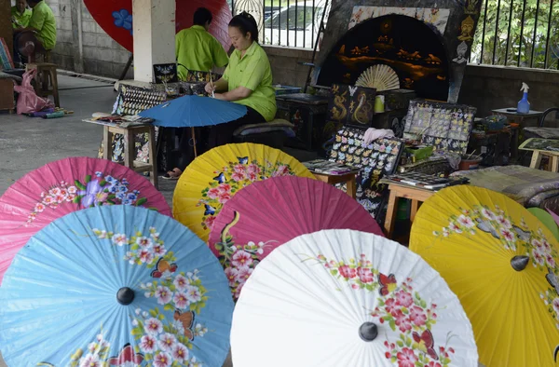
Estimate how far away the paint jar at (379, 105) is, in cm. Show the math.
Opposite edges: (379, 94), (379, 113)
Actual span ~ 16.8 cm
Span in the image = 113 - 94 = 19 px
Focal length ~ 680 px
Depth = focal length * actual span / span in the image = 680 * 16.8 / 19 = 601.3 cm
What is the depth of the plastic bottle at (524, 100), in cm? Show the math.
Opposite edges: (526, 83), (522, 113)
Actual span ~ 27.7 cm
Span in the image = sqrt((526 - 522)**2 + (113 - 83)**2) = 30 px
Depth = focal length * actual span / span in the image = 680 * 27.7 / 30 = 627.9 cm
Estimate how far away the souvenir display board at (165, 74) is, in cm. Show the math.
Opposite edges: (153, 73), (177, 73)
Actual span ~ 21.9 cm
Span in the image = 177 - 153 = 24 px
Depth = focal length * actual span / span in the image = 680 * 21.9 / 24 = 620.5 cm
